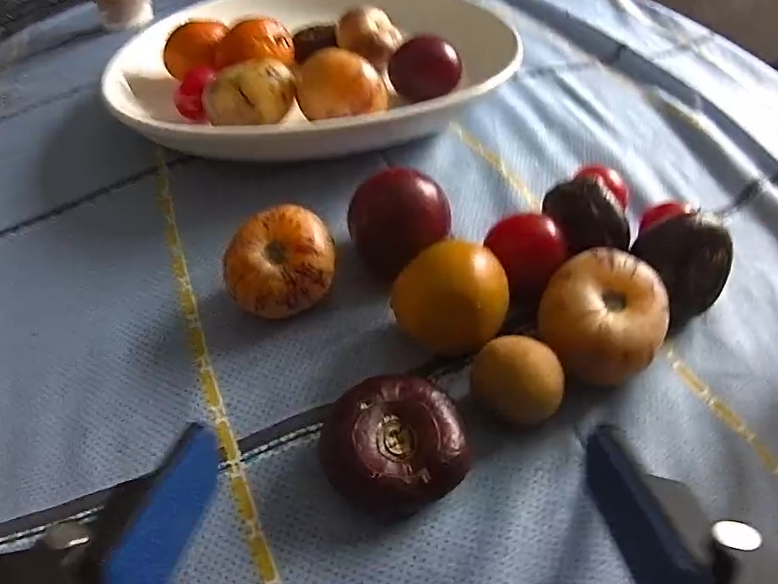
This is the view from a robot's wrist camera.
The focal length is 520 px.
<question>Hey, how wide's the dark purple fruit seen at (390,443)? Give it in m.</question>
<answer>0.040m</answer>
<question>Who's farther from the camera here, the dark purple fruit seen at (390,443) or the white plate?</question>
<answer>the white plate</answer>
